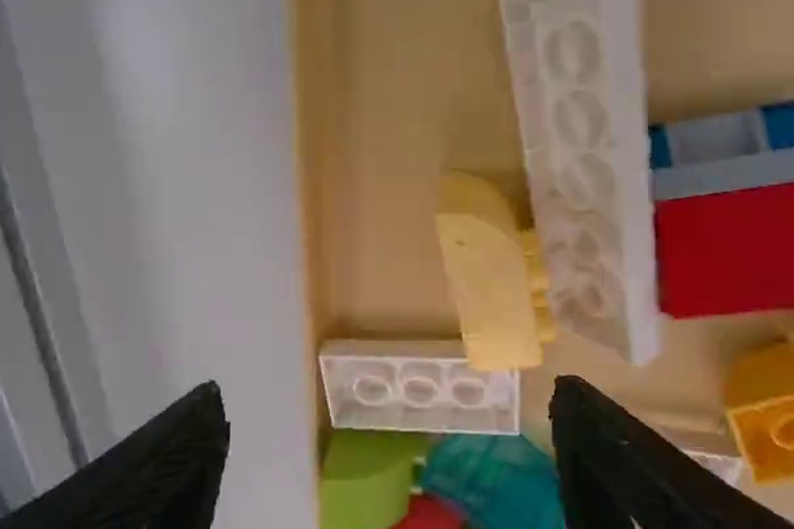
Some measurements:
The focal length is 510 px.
Would the gripper have to move left or right to meet the sloped yellow block at pixel (489, 296)? right
How far is the long white block at pixel (587, 164) laterally from where the fingertips are? Roughly is fine. 0.05 metres right
The sloped yellow block at pixel (489, 296): how far in front of the fingers, along the direction the hand points? Roughly is fine. 0.04 metres
What forward distance along the tool axis separates the fingertips from the short white block at pixel (417, 386)? Roughly is fine. 0.06 metres
How far forward along the gripper's axis does the long white block at pixel (587, 164) sit relative to the gripper's fingertips? Roughly is fine. 0.05 metres
Determine the left-right offset of the short white block at pixel (417, 386) from the fingertips. Roughly is fine. 0.01 metres right
